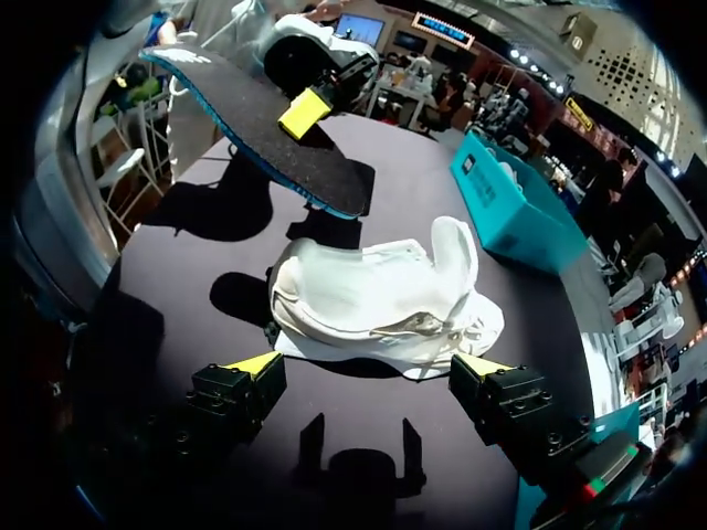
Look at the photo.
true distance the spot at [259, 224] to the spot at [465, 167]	53 cm
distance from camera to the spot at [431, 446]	20 cm
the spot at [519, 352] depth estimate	31 cm
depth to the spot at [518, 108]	285 cm
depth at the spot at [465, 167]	55 cm
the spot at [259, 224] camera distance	32 cm
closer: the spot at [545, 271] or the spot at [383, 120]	the spot at [545, 271]
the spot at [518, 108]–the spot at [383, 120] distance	302 cm
